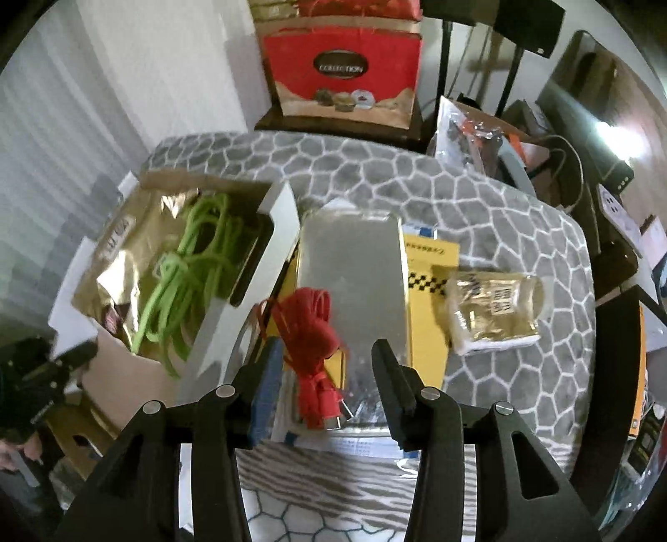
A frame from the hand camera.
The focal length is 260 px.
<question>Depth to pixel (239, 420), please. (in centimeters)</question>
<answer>6.6 centimeters.</answer>
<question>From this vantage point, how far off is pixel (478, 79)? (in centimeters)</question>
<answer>About 60.7 centimeters from the camera.</answer>
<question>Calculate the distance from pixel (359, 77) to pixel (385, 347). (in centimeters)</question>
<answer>About 55.6 centimeters apart.</answer>
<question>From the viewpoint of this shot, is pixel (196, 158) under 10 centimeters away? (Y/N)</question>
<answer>N</answer>
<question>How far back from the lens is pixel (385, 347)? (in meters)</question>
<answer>Looks like 0.102 meters.</answer>
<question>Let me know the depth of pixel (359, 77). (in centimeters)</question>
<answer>About 42.2 centimeters from the camera.</answer>
